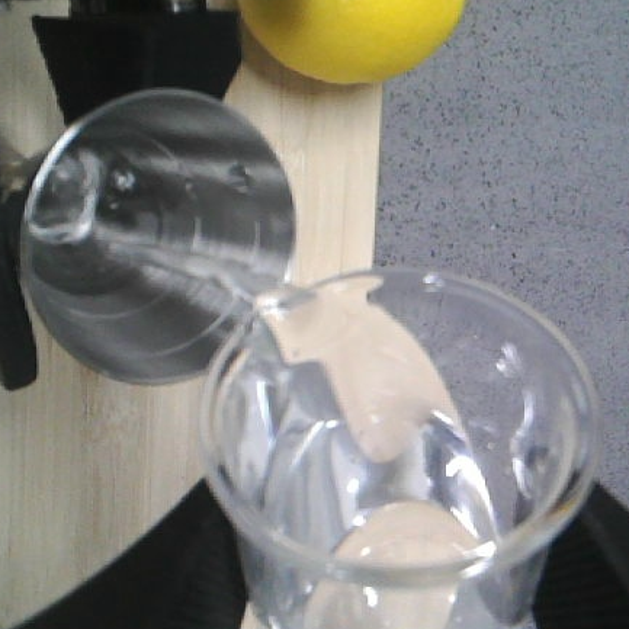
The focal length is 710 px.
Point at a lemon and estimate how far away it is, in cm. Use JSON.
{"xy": [374, 35], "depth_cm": 21.1}
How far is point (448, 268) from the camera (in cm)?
35.2
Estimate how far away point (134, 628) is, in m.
0.068
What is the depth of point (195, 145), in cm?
11.5
